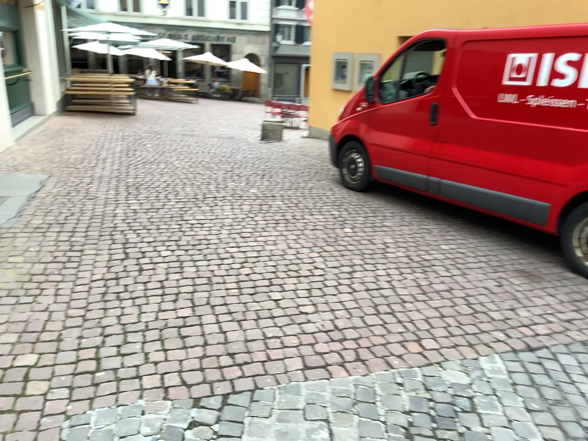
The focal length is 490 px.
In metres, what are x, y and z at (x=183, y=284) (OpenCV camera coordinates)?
(-0.73, 0.45, 3.39)

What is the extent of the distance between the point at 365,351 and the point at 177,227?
242 cm

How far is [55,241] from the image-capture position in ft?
13.3

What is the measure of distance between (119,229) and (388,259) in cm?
239

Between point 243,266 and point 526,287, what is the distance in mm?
2114

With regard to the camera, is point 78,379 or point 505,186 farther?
point 505,186

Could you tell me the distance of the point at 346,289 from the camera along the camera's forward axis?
3436 millimetres

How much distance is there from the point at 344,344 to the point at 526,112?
2555mm

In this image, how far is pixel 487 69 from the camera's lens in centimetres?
423

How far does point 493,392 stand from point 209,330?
1.54 metres

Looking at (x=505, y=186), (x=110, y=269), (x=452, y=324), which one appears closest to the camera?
(x=452, y=324)

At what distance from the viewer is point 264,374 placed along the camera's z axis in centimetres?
245

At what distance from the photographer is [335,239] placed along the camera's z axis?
14.5ft

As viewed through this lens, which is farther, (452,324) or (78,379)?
(452,324)

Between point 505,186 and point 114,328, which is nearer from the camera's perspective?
point 114,328

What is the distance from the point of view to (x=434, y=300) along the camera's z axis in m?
3.33

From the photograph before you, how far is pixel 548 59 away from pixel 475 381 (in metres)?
2.66

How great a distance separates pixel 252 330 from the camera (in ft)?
9.34

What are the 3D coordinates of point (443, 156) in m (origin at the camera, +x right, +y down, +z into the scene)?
(1.45, -0.61, 4.59)

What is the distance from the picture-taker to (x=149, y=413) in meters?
2.13

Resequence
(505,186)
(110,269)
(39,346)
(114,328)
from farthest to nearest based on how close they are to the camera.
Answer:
(505,186), (110,269), (114,328), (39,346)

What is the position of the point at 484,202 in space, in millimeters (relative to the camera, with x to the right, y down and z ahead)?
(1762, -168, 4398)

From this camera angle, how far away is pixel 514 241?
4.59 metres
